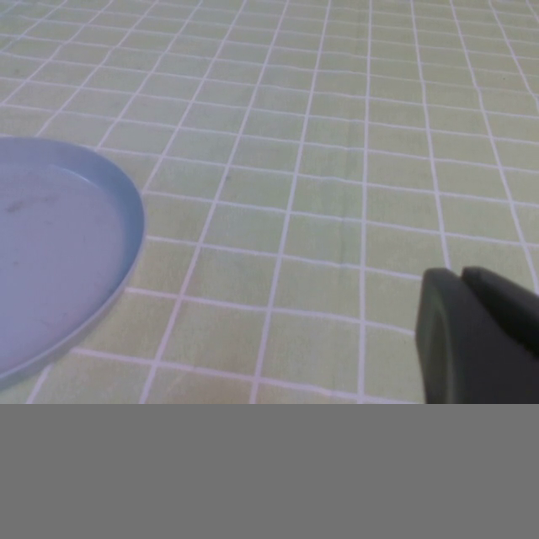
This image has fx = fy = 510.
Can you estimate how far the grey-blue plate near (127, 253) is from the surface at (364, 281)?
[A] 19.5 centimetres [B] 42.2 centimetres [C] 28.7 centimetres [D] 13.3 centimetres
D
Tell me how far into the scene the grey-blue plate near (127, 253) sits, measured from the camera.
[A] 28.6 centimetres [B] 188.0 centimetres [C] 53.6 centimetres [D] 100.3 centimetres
A
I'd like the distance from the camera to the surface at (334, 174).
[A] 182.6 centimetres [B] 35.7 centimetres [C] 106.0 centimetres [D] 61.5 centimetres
B
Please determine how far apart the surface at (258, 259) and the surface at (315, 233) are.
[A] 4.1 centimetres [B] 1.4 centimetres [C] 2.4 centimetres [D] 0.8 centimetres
A
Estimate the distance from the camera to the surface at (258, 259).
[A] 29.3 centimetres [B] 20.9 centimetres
A
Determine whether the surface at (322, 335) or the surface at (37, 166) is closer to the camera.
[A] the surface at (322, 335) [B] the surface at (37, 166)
A
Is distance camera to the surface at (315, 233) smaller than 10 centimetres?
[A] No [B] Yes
A
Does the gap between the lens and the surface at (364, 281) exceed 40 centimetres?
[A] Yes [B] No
B
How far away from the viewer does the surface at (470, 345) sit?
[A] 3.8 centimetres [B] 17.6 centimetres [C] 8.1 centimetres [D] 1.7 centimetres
C
